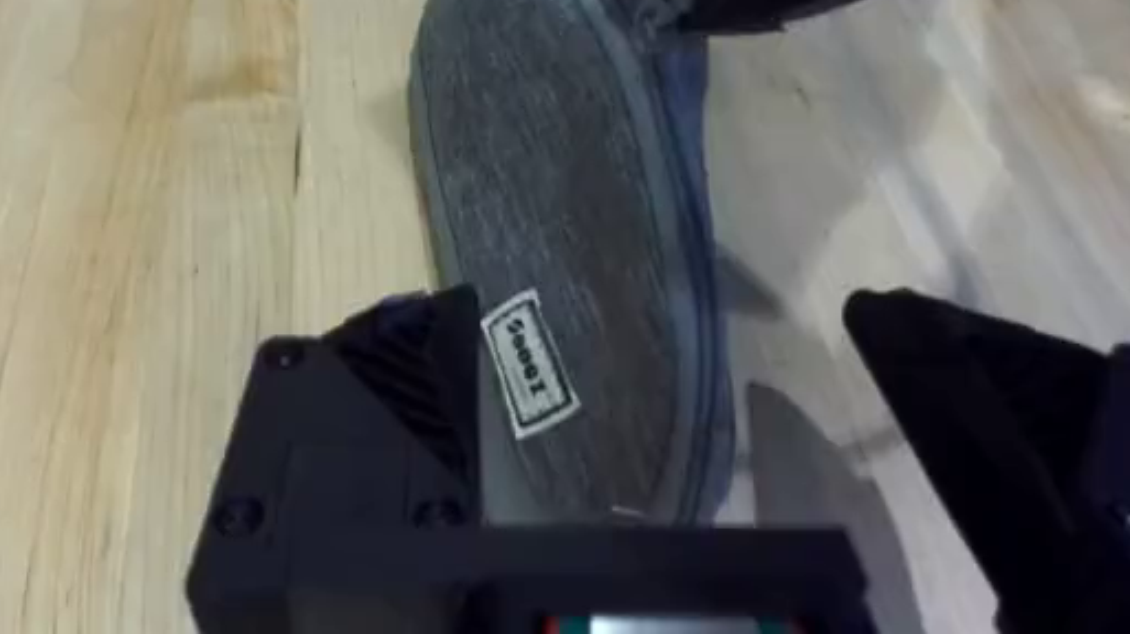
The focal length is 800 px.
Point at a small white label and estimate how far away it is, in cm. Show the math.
Pixel: (540, 399)
Opposite edges: (502, 305), (550, 428)
Apparent size = √((550 - 502)² + (428 - 305)²) = 132 px
Physical size ≈ 3.8 cm
Depth = focal length · physical size / apparent size = 800 · 3.8 / 132 = 23.0 cm
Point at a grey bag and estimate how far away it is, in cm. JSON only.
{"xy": [556, 108], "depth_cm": 22.3}
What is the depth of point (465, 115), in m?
0.257
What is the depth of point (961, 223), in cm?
30.6
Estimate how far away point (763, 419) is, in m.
0.261
